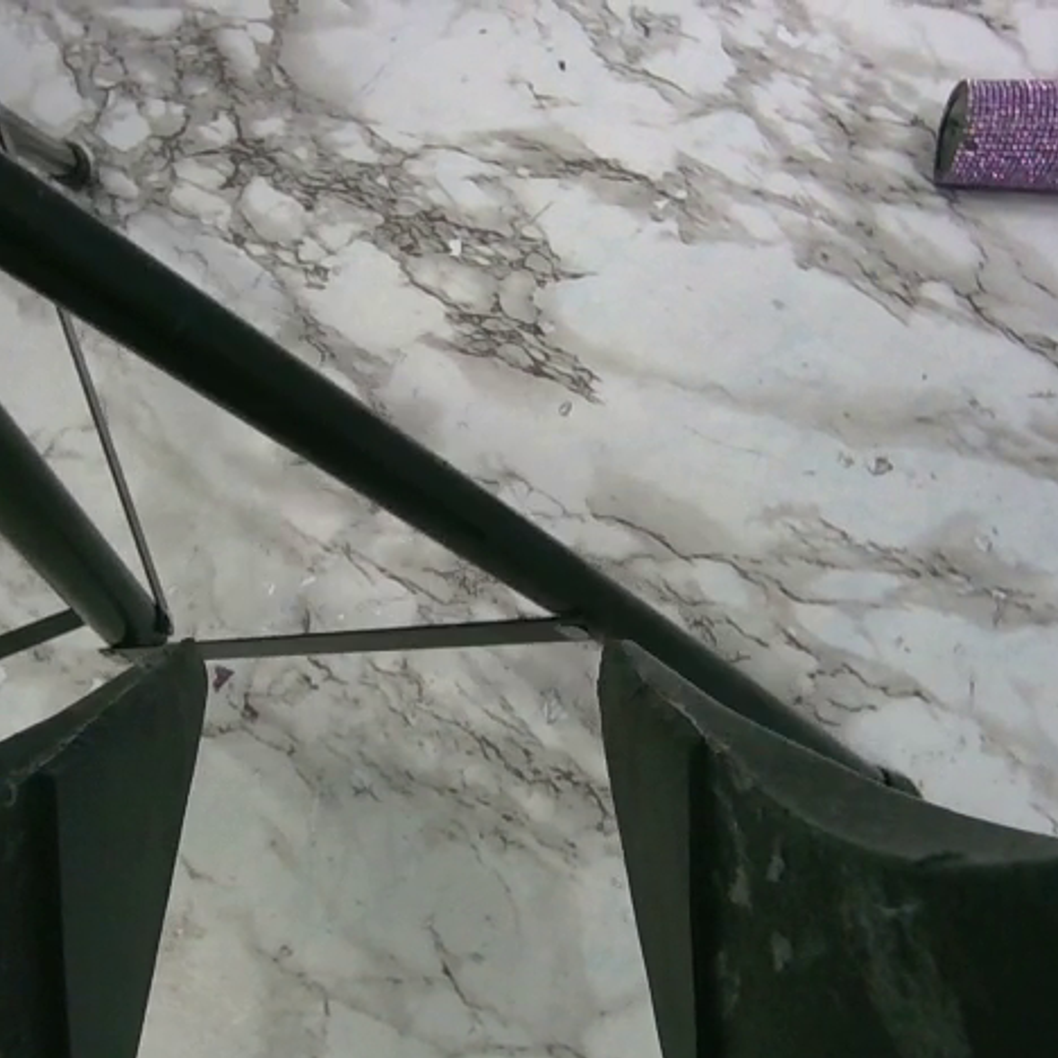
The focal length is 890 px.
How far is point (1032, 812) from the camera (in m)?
0.27
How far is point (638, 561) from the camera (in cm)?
31.0
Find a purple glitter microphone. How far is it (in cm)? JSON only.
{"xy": [1050, 132], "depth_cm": 31.9}
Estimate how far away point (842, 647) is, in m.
0.29
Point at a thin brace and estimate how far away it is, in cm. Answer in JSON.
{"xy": [380, 640], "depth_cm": 31.0}
